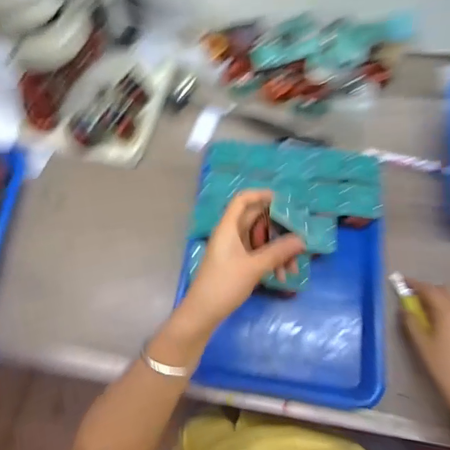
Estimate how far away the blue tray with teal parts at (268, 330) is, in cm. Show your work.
Opposite edges: (282, 144), (282, 398)
Physical size: about 32.7 cm
Size in the image = 398 - 144 = 254 px
Focal length: about 350 px
Depth = focal length * physical size / size in the image = 350 * 32.7 / 254 = 45.1 cm
